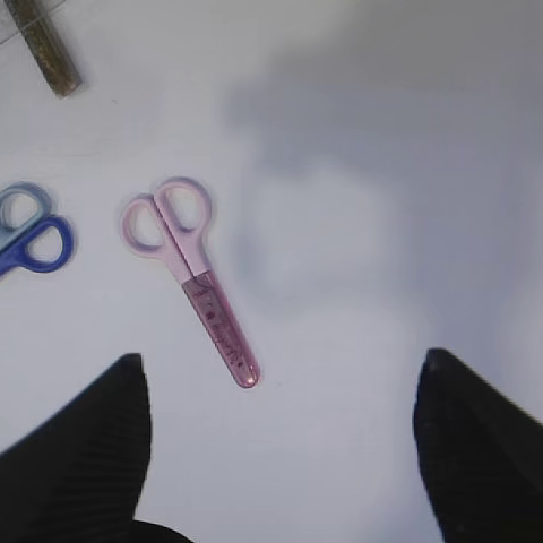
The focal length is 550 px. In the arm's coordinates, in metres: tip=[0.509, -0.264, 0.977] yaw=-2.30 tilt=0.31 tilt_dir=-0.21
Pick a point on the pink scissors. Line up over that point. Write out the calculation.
Pink scissors: pixel (194, 277)
Where the gripper would land: (326, 243)
Error right in the image: about -0.073 m
Error up in the image: about -0.021 m
Image right, in the arm's axes = (cos(yaw), sin(yaw)) = (cos(-2.30), sin(-2.30)) = (-0.666, -0.746)
Image up, in the arm's axes = (-sin(yaw), cos(yaw)) = (0.746, -0.666)
Move = error right * image right + error up * image up = -0.073 * (-0.666, -0.746) + (-0.021) * (0.746, -0.666) = (0.033, 0.068) m
New position = tip + move = (0.509, -0.264) + (0.033, 0.068) = (0.542, -0.196) m
Distance to move = sqrt(0.033^2 + 0.068^2) = 0.076 m
Lined up before the move (within 0.02 m)? 0.076 >= 0.02, so no
